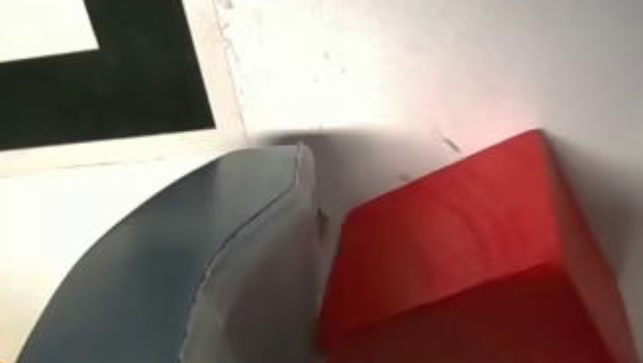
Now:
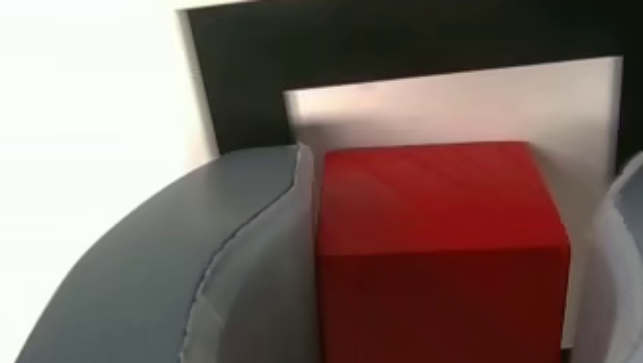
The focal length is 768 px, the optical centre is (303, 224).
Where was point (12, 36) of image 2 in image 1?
out of view
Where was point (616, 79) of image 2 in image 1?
out of view
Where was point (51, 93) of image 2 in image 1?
out of view
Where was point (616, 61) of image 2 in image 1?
out of view
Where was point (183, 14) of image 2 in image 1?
out of view
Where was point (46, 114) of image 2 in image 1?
out of view
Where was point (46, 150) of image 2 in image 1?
out of view
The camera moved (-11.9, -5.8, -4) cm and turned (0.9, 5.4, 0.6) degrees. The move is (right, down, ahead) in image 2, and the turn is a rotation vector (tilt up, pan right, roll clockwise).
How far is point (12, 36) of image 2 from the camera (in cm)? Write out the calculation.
Match in image 1: out of view, so can't triangulate
Depth by eye ≈ 14.9 cm
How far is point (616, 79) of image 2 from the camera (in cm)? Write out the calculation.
Match in image 1: out of view, so can't triangulate
Depth by eye ≈ 14.3 cm
